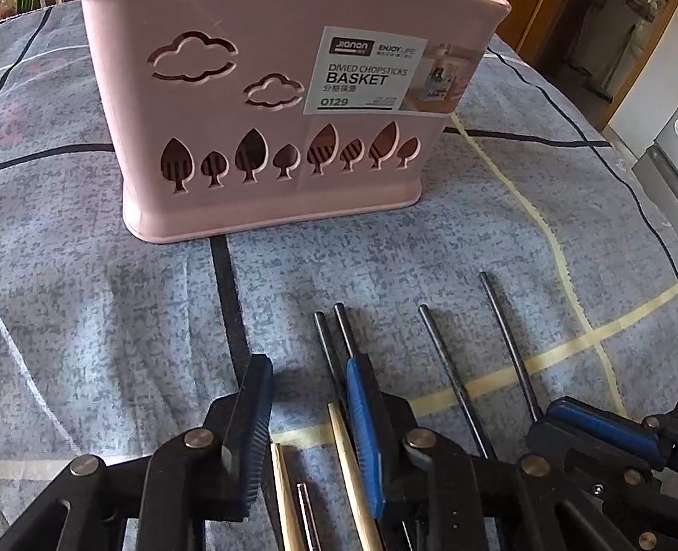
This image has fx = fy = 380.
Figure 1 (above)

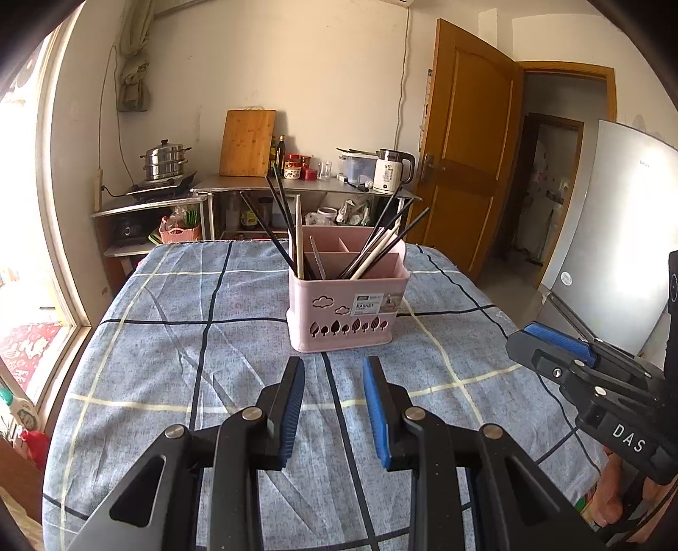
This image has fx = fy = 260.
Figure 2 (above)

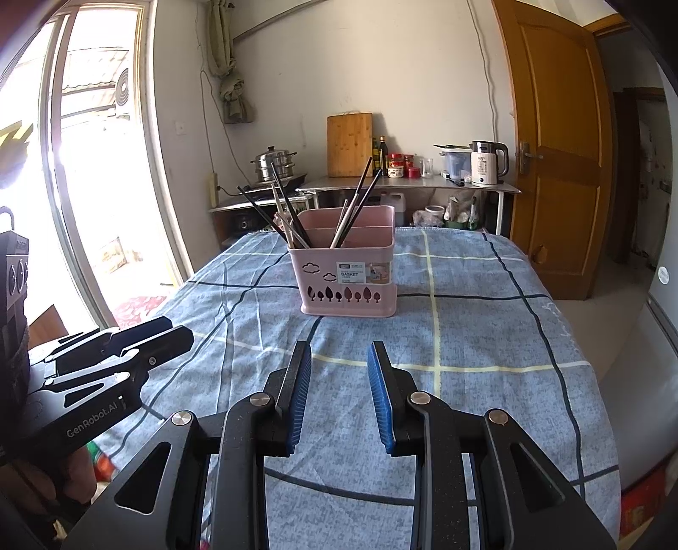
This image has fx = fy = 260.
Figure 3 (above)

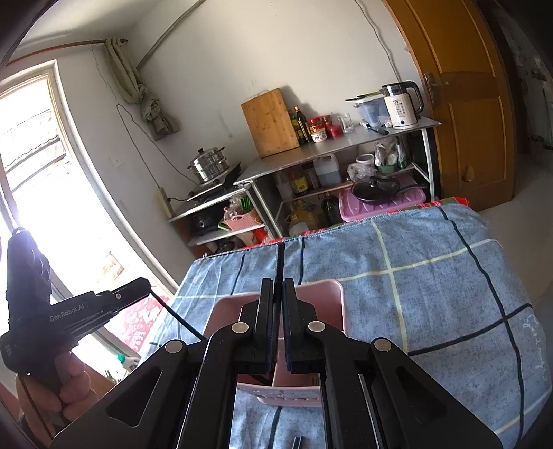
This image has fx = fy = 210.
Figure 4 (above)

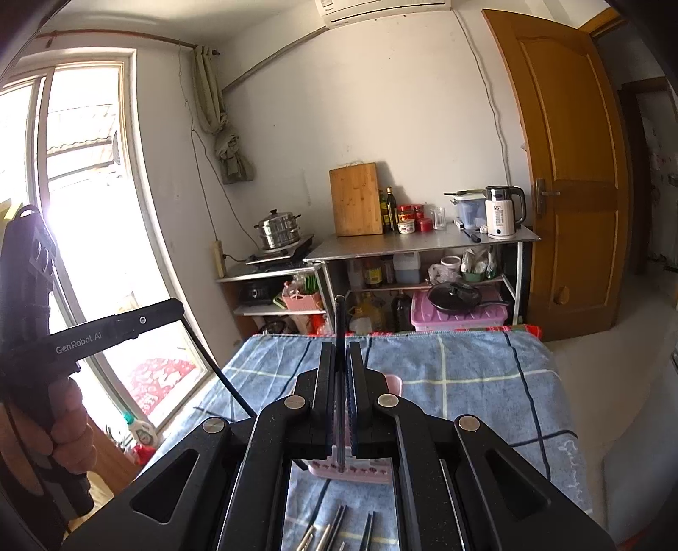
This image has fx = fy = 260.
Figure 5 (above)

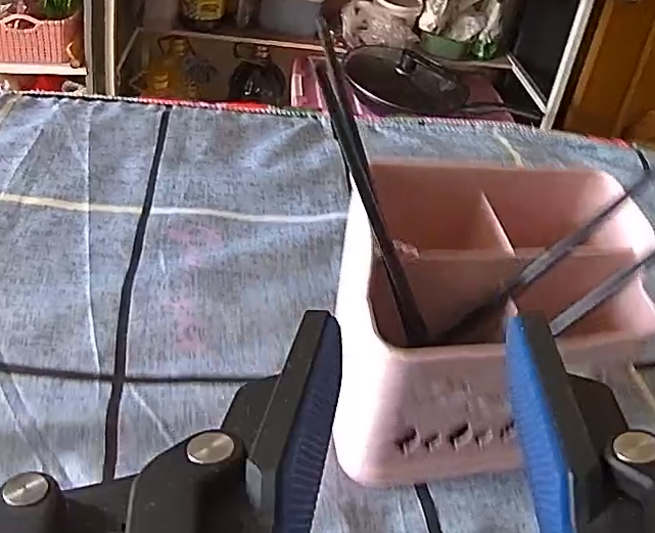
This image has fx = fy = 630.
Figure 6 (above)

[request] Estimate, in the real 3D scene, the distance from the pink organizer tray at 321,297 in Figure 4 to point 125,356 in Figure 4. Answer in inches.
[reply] 55.4
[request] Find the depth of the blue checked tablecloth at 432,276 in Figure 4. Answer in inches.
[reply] 10.5
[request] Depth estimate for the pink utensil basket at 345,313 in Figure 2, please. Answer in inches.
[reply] 12.9
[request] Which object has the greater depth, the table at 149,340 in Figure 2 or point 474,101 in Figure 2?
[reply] point 474,101 in Figure 2
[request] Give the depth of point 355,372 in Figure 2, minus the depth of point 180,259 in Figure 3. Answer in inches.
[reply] -44.8
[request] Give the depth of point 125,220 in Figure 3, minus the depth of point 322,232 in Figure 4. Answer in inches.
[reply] 83.0
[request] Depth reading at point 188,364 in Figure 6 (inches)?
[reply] 14.3
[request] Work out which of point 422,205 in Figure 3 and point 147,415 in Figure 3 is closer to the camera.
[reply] point 147,415 in Figure 3
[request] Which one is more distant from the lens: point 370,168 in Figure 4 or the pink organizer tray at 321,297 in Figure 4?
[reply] point 370,168 in Figure 4
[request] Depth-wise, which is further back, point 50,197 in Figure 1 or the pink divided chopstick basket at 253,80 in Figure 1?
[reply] point 50,197 in Figure 1
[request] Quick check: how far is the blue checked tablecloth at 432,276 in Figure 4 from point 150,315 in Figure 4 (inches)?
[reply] 86.8
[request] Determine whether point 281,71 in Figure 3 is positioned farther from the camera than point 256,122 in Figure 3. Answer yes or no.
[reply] no
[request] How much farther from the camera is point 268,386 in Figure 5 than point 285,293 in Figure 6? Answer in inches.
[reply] 5.2
